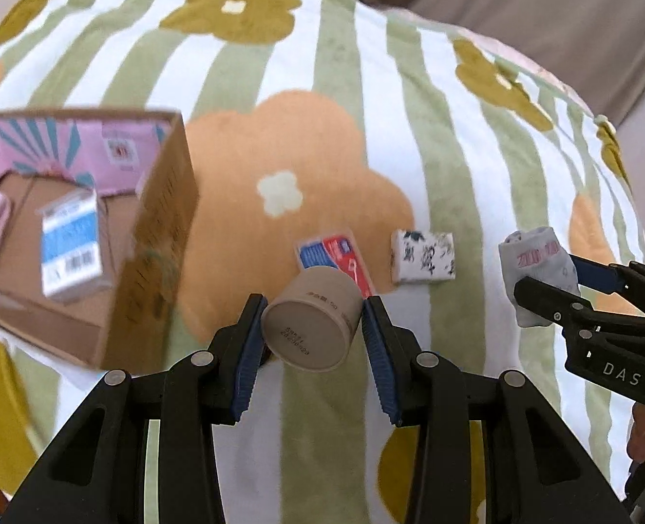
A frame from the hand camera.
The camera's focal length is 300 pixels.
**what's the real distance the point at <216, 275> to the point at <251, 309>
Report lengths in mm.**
163 millimeters.

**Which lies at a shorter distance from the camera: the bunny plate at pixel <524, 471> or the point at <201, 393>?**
No bunny plate in view.

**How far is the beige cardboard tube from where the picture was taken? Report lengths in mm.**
105 millimeters.

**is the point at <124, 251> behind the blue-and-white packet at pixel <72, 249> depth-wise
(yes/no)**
No.

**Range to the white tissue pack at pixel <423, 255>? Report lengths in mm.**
287 millimeters.

